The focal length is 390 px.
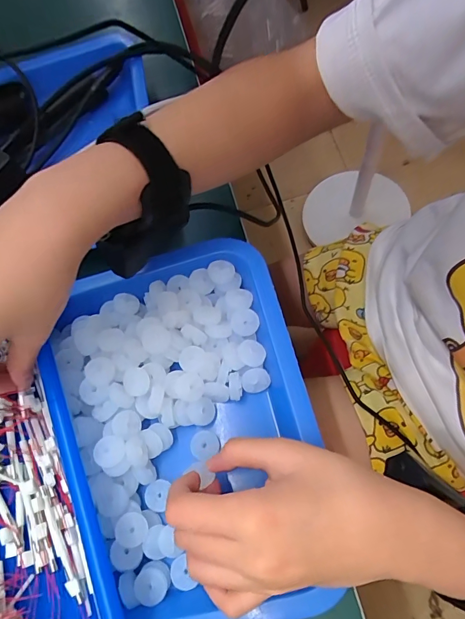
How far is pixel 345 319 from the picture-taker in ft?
1.834

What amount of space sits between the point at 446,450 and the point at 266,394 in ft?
0.816

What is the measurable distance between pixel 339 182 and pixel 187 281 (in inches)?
44.87

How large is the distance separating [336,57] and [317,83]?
0.019 metres

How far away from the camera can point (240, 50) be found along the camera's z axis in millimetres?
1343

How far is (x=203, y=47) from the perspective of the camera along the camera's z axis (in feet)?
4.309

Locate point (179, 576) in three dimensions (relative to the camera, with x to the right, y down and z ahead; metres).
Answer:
(-0.035, 0.178, 0.243)

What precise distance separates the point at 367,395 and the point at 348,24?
0.338 m

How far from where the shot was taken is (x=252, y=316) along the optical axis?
11.59 inches

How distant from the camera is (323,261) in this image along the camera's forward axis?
0.627 m

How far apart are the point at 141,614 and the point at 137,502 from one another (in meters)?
0.067

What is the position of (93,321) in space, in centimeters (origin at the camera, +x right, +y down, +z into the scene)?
(-11.0, 1.0, 30.6)

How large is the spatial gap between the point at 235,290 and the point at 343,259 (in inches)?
12.98

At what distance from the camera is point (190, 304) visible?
308mm

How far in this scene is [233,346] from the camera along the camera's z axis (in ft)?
0.946

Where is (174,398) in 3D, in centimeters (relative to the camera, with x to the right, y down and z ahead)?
(-4.3, 6.6, 28.1)

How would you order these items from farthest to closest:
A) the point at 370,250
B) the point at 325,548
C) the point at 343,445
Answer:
the point at 370,250
the point at 343,445
the point at 325,548

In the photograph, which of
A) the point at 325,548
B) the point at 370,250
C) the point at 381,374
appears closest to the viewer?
the point at 325,548

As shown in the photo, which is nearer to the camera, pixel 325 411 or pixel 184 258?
pixel 184 258

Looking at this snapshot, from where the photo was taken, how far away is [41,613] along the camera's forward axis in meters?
0.213

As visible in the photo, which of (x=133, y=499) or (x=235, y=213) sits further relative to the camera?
(x=235, y=213)

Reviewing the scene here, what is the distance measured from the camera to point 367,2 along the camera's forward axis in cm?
26.1

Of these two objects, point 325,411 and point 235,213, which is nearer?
point 235,213
